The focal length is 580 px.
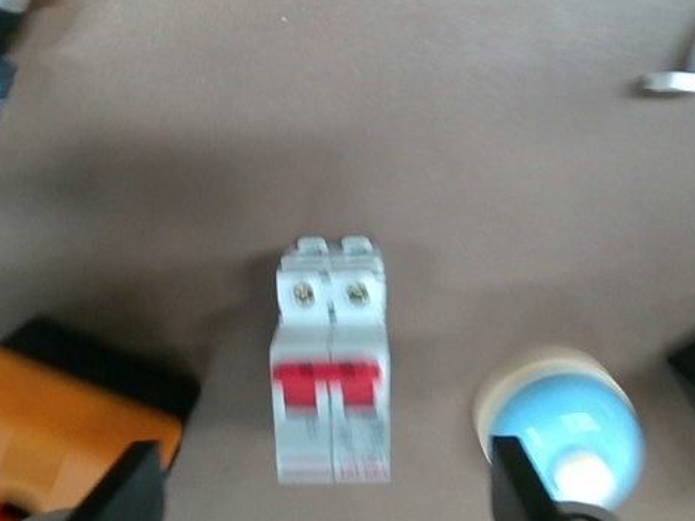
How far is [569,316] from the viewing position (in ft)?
0.775

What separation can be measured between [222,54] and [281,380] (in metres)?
0.120

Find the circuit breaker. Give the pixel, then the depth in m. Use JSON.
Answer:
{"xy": [331, 362], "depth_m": 0.173}

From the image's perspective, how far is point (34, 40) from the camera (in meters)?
0.208

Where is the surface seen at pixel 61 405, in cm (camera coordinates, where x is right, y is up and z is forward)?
(-9.7, -4.9, 19.9)

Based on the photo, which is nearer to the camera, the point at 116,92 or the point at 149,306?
the point at 116,92

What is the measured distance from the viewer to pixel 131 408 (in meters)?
0.214

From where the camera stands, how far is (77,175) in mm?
223

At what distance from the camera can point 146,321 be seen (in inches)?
9.49

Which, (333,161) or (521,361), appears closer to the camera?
(333,161)

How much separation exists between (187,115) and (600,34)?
0.509 ft

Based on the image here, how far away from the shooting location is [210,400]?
0.252 meters

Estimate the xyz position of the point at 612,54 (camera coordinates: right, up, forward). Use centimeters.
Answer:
(9.7, 7.6, 20.5)

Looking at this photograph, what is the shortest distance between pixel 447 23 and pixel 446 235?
0.079 meters

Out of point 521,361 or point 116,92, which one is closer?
point 116,92

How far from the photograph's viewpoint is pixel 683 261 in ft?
0.748

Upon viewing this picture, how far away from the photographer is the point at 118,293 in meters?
0.238

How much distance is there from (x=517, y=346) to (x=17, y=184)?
0.693 feet
